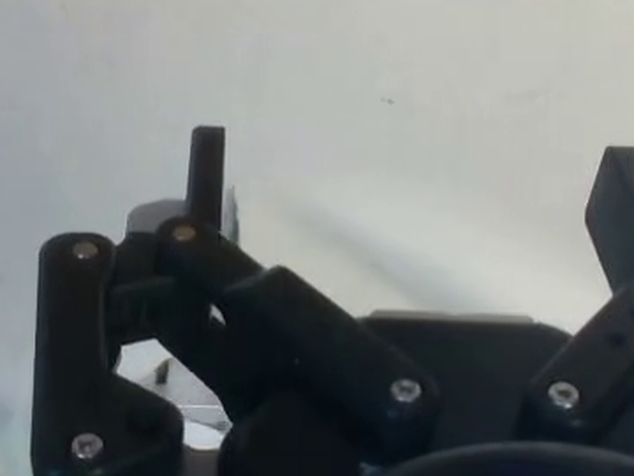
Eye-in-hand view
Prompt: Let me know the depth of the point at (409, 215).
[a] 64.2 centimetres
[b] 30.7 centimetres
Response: a

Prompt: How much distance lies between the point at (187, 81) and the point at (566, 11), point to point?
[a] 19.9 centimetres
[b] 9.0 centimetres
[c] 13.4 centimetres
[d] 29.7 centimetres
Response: a

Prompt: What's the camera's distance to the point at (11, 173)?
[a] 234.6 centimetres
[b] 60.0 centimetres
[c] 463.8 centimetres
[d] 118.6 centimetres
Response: b

